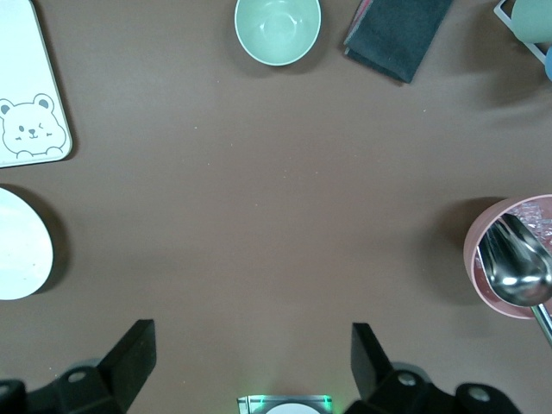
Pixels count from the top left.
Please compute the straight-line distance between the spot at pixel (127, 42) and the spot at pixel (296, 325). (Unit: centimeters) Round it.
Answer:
57 centimeters.
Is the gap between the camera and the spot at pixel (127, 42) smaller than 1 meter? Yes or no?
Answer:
Yes.
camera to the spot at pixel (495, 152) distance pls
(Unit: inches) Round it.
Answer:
21 inches.
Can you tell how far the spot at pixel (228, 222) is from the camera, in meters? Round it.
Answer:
0.59 meters.
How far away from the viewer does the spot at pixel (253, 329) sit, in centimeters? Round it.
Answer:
64 centimeters.
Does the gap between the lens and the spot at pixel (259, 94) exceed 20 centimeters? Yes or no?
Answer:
Yes.
